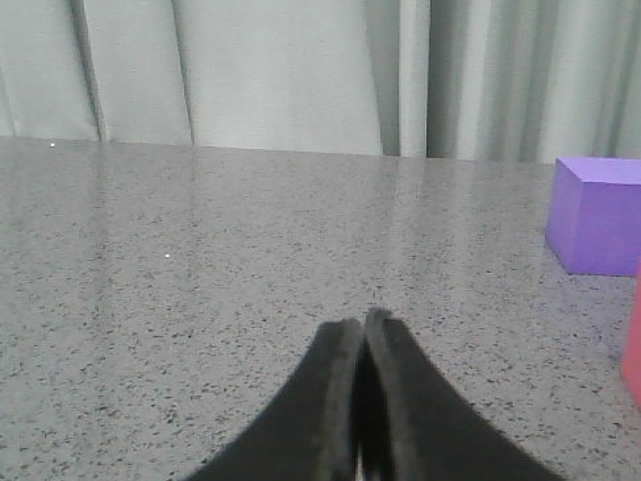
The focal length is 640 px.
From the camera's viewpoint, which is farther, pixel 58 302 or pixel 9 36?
pixel 9 36

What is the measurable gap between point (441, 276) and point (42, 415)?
222 millimetres

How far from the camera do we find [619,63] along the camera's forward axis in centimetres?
63.2

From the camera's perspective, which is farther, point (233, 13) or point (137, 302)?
point (233, 13)

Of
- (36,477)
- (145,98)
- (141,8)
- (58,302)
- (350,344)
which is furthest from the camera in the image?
(145,98)

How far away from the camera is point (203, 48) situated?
0.641 metres

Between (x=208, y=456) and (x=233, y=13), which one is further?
(x=233, y=13)

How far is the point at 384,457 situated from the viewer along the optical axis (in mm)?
80

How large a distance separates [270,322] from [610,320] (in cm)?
17.9

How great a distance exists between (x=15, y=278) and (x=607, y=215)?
344mm

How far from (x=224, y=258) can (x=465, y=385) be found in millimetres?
183

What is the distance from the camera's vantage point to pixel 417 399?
82 mm

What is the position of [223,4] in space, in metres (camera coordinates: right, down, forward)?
(-0.094, -0.227, 0.623)

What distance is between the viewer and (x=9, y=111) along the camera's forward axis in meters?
0.684

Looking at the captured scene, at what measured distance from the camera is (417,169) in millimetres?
608

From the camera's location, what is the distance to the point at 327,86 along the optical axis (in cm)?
63.6

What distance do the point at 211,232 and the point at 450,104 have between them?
0.321 metres

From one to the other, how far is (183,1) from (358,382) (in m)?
0.601

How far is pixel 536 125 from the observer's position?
0.660 metres

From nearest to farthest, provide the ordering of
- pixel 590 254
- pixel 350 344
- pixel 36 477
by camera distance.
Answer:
pixel 350 344 < pixel 36 477 < pixel 590 254

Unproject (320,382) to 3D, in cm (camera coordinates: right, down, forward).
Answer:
(0.0, 1.9, 8.7)

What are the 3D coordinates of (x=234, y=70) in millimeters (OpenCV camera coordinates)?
(-85, -169, 644)

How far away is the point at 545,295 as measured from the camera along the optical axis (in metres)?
0.362
